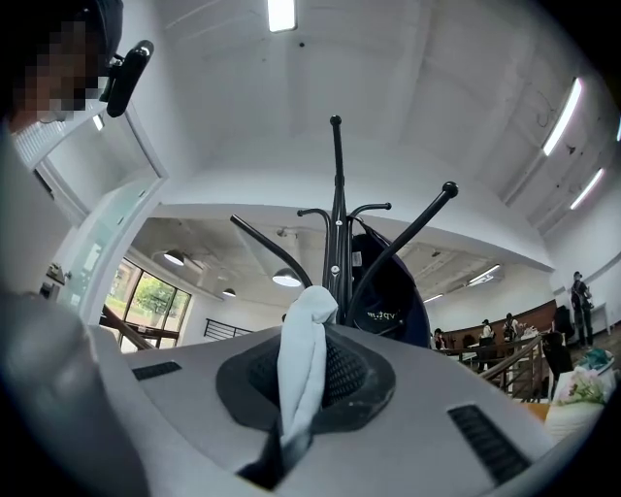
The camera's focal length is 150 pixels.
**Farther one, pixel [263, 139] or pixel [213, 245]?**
pixel [213, 245]

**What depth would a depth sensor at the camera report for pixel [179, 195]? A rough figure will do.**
~4 feet

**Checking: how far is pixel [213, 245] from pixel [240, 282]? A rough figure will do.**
~9 feet

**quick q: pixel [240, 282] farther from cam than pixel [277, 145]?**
yes

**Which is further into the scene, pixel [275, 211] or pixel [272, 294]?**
pixel [272, 294]

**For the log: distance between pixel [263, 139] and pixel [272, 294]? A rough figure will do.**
~20 feet

